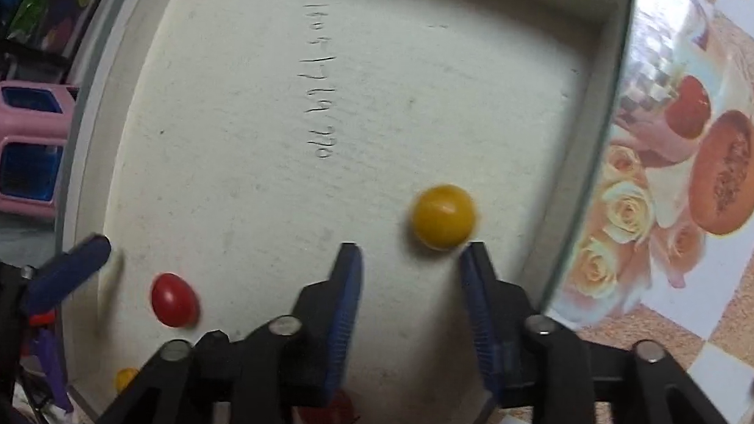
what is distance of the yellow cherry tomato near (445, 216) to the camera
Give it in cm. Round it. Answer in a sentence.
The picture puts the yellow cherry tomato near (445, 216) at a depth of 12 cm.
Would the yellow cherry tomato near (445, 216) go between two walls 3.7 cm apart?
Yes.
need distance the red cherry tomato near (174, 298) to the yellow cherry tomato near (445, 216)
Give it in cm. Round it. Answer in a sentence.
A straight line from the red cherry tomato near (174, 298) to the yellow cherry tomato near (445, 216) would be 12 cm long.
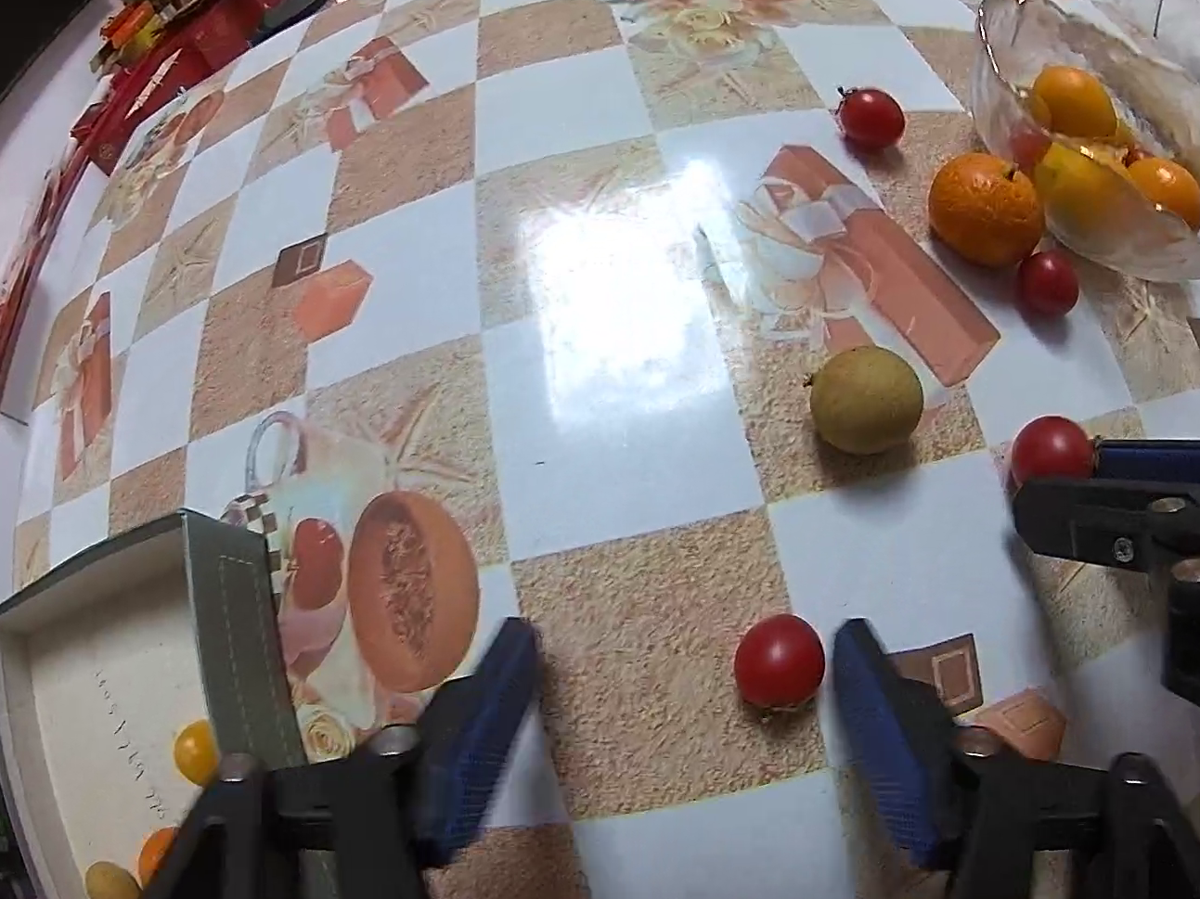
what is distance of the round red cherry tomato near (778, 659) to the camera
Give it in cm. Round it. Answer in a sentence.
The picture puts the round red cherry tomato near (778, 659) at a depth of 11 cm.
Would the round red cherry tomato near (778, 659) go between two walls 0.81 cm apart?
No.
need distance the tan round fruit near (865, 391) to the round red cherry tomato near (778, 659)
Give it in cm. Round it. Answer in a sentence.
A straight line from the tan round fruit near (865, 391) to the round red cherry tomato near (778, 659) would be 6 cm long.
